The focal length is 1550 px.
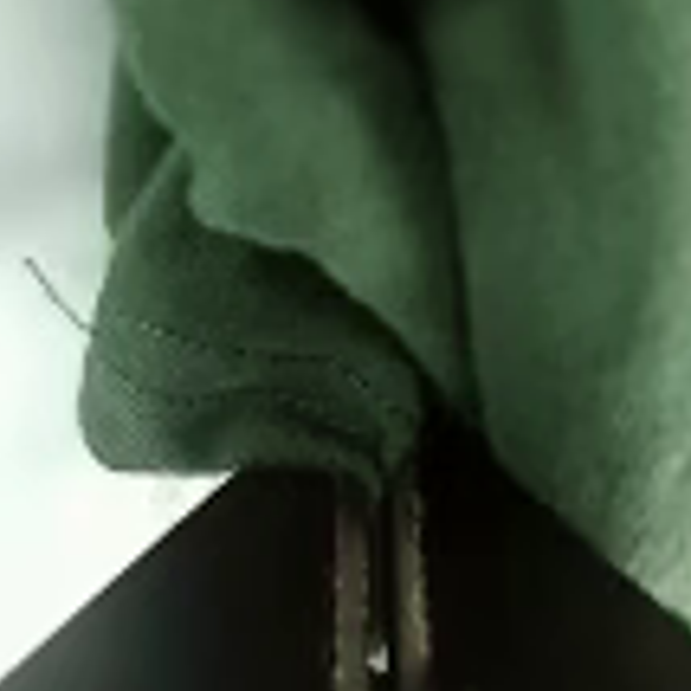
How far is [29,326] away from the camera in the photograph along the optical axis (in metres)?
0.166

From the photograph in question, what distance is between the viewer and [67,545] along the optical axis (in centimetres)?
18.7

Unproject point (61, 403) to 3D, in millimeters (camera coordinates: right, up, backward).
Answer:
(-32, -6, -175)

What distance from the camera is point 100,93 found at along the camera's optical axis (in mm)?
156

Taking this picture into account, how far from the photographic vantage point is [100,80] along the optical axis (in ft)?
0.510

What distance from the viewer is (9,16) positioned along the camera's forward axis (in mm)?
145

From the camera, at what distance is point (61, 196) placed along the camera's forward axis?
6.28 inches

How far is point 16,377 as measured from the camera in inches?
6.63

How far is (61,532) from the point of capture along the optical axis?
0.607ft

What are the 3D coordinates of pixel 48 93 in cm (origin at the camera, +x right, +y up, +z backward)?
(-2.9, 2.5, -15.2)

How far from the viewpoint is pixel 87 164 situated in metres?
0.160
